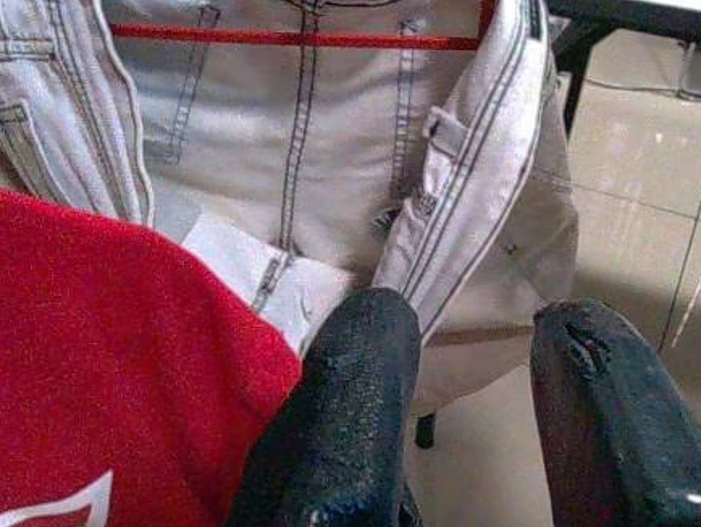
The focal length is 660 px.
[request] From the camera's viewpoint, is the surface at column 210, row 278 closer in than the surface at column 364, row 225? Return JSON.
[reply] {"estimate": true}
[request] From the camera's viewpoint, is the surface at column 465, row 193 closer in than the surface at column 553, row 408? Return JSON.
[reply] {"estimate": false}
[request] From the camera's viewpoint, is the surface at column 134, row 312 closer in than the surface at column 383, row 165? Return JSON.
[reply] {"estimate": true}
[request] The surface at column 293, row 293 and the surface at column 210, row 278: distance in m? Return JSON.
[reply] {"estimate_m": 0.248}
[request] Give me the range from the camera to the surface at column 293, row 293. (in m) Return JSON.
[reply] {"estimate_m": 0.417}
